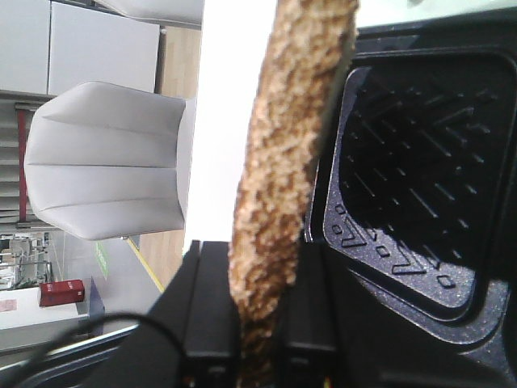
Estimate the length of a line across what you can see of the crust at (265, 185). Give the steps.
Actual span ≈ 1.5 cm
Edge pixels: (240, 179), (310, 197)
Apparent span = √((310 − 240)² + (197 − 179)²) = 72 px
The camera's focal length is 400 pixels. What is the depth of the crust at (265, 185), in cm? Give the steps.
Depth = focal length × actual span ÷ apparent span = 400 × 1.5 ÷ 72 = 8.3 cm
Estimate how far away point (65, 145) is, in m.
1.26
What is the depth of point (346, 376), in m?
0.07
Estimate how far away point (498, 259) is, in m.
0.14
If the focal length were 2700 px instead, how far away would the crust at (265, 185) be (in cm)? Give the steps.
Depth = focal length × actual span ÷ apparent span = 2700 × 1.5 ÷ 72 = 56.2 cm
